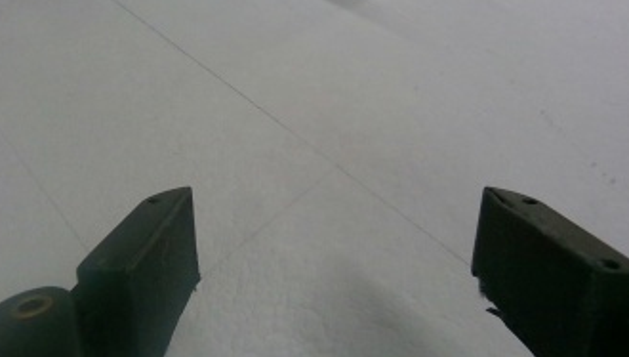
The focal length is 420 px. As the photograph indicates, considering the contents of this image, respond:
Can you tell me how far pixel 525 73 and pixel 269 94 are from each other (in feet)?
0.407

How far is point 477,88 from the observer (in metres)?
0.199

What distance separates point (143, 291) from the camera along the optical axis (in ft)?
0.225

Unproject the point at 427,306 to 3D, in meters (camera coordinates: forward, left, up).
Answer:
(0.136, -0.037, -0.042)

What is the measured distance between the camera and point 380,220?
15.6 centimetres

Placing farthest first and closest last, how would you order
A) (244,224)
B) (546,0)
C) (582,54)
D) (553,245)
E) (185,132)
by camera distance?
(546,0)
(582,54)
(185,132)
(244,224)
(553,245)

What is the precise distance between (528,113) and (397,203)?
3.17 inches

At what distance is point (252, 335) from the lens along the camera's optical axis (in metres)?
0.130

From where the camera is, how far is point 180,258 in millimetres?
87

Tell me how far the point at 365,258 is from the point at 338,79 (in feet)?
0.312

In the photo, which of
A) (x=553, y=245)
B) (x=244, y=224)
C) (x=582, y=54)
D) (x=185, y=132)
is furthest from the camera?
(x=582, y=54)

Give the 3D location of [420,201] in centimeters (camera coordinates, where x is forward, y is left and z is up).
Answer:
(16.1, -4.0, -0.9)

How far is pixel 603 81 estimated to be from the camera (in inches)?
7.98

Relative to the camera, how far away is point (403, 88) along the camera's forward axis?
0.199 metres

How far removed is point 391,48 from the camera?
8.54 inches

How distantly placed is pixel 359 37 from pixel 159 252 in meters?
0.180

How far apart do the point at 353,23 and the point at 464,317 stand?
16.3 centimetres

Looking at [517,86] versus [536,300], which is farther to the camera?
[517,86]

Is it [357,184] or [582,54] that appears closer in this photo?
[357,184]

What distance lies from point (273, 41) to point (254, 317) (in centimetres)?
14.7

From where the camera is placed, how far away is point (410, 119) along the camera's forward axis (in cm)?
18.7

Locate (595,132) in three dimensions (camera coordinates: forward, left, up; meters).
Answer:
(0.183, -0.121, 0.020)
